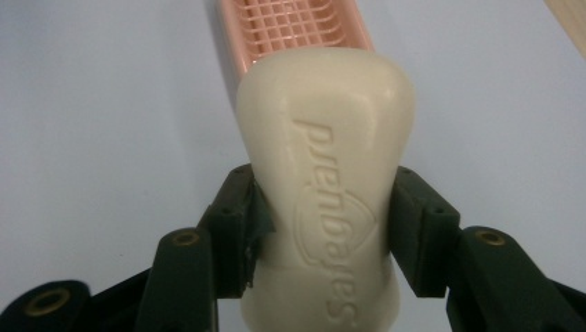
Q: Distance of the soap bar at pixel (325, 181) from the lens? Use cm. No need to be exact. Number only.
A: 8
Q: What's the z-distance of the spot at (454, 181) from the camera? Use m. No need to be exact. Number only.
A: 0.20
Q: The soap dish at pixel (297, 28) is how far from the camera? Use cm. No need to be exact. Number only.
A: 21
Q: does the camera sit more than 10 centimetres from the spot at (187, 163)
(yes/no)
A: yes
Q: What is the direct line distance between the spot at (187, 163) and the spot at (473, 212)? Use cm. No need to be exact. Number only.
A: 19
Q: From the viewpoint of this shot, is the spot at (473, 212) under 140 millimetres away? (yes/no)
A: no
